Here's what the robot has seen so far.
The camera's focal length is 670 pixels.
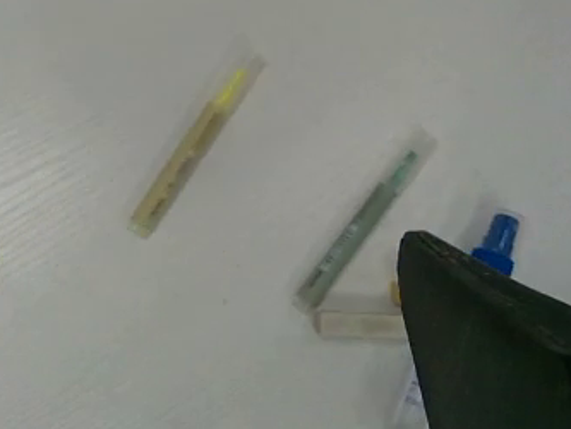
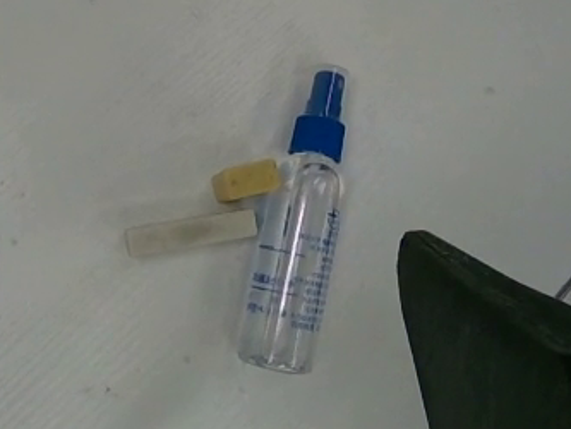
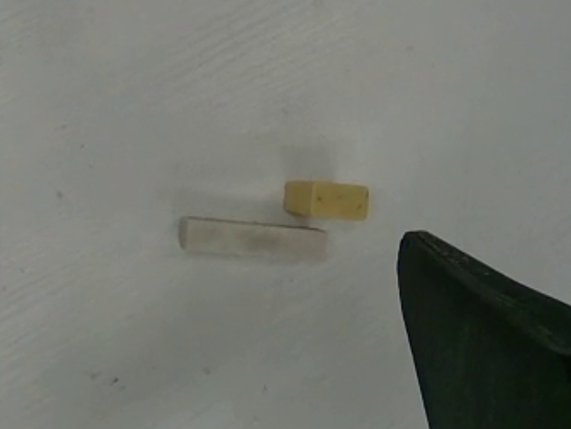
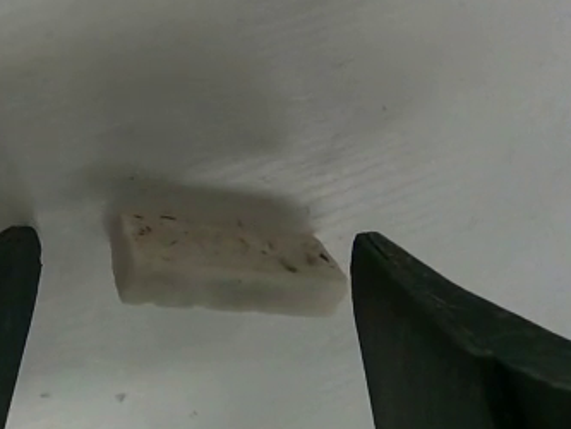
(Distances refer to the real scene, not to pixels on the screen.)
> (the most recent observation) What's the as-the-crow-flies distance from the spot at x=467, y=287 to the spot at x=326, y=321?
46 millimetres
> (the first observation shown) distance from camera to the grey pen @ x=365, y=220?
363 millimetres
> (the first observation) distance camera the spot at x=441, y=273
126 millimetres
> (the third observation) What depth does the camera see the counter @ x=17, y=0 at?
235 millimetres
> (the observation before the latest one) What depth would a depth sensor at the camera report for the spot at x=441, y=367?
127 millimetres
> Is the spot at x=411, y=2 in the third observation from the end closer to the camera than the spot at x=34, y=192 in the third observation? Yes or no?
no
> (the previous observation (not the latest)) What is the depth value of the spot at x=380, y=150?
283 millimetres
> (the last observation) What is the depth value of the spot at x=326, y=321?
196 millimetres
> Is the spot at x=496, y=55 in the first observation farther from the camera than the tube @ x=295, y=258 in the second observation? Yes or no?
yes
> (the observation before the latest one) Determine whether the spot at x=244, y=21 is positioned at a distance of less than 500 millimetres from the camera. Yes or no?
yes
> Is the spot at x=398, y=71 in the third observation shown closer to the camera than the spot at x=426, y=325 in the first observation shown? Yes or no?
no
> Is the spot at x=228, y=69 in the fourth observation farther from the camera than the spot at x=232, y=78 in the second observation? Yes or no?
no
